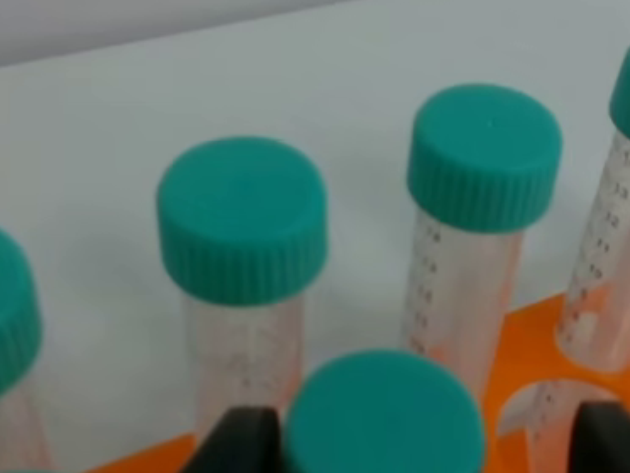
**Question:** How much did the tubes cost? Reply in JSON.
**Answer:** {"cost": null, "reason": "can't tell from the photo"}

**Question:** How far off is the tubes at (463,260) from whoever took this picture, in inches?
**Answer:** The tubes at (463,260) has a depth from the camera of 6.0 in.

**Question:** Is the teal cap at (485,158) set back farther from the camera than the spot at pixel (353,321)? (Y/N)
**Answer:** N

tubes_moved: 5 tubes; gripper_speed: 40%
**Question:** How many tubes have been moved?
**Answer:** 5 tubes

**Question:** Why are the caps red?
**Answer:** They're teal, not red.

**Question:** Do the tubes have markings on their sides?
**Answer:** Yes, there are printed markings on the sides of some tubes.

